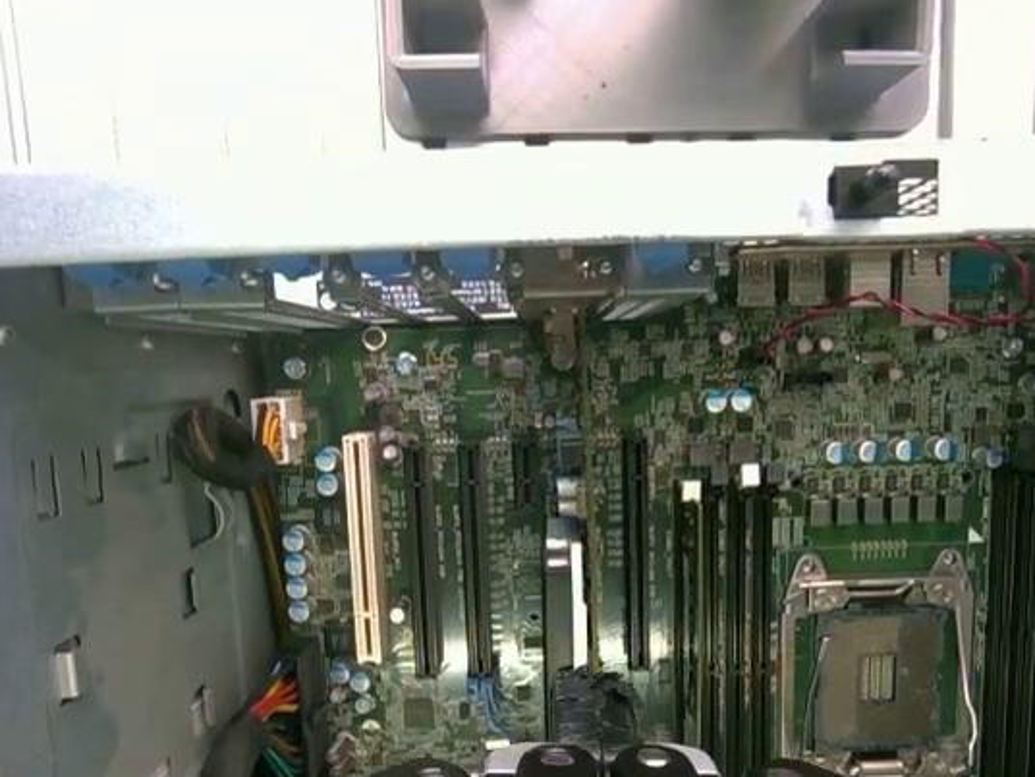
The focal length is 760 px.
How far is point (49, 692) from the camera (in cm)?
16.7
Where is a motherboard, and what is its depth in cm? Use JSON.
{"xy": [518, 377], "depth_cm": 28.5}
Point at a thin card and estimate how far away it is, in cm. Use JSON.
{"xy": [562, 573], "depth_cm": 22.5}
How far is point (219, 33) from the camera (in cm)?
29.0
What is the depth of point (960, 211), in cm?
13.5
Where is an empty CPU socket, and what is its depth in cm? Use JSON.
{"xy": [887, 675], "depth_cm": 30.0}
